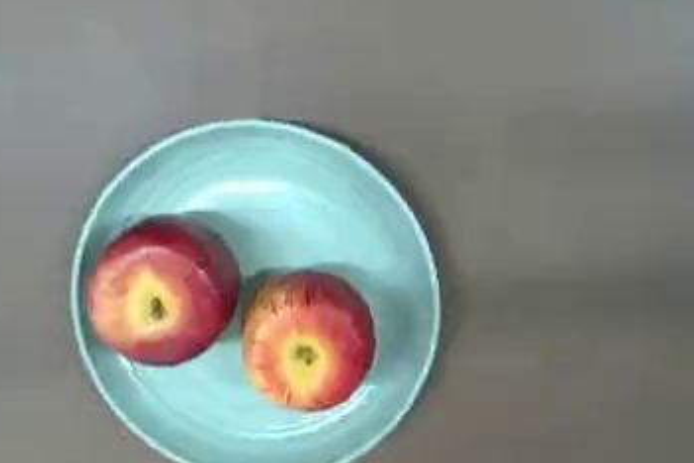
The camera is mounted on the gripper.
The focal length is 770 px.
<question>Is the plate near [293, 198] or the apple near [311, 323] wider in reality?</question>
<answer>the plate</answer>
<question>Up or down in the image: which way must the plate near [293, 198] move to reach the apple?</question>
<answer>down</answer>
